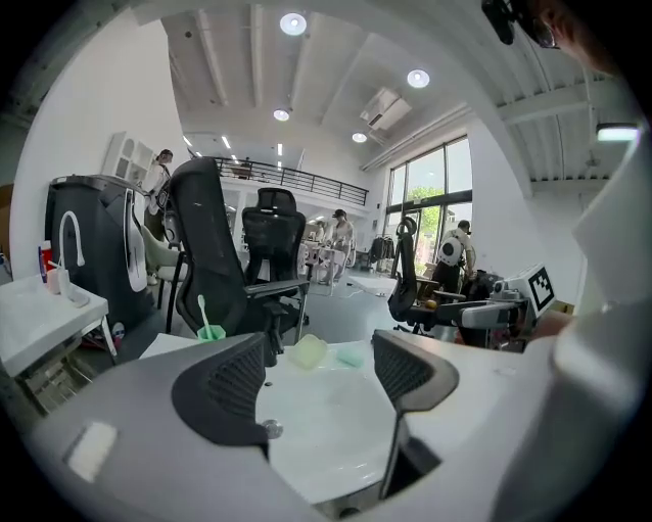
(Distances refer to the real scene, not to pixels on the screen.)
- dist the point at (x=348, y=301) to the point at (x=358, y=301): 0.6ft
- dist the point at (x=363, y=116) to the point at (x=257, y=268): 19.3ft
- dist the point at (x=206, y=212) to the point at (x=370, y=145): 25.5ft
- distance camera to the point at (x=206, y=212): 1.0ft
- depth reading for the point at (x=348, y=301): 7.7ft
- the point at (x=208, y=327) distance to camera: 1.1ft
- farthest of the point at (x=358, y=301) and the point at (x=363, y=116): the point at (x=363, y=116)
